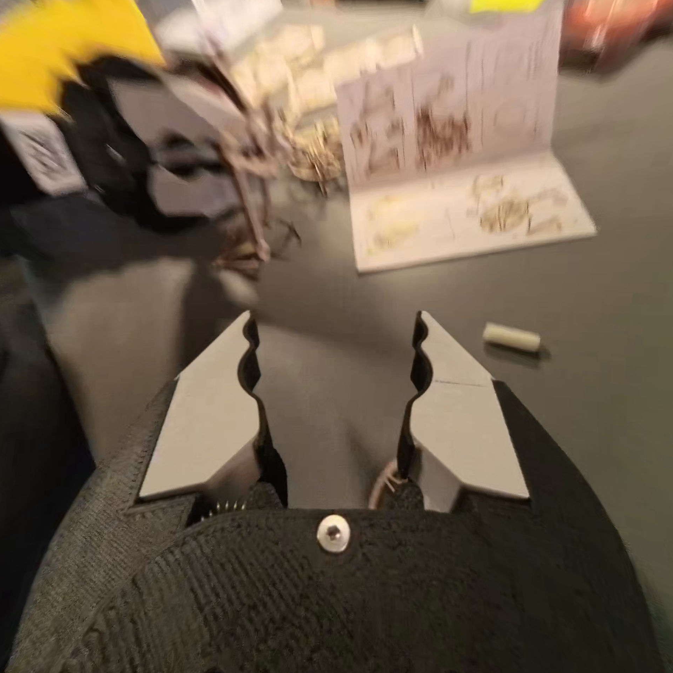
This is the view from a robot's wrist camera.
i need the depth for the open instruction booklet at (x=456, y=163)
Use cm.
24.0 cm

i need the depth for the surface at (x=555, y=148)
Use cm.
23.1 cm

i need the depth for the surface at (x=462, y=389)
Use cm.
8.6 cm

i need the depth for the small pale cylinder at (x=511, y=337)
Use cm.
16.7 cm

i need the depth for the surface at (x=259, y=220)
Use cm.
26.5 cm

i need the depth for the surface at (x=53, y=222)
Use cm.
31.0 cm

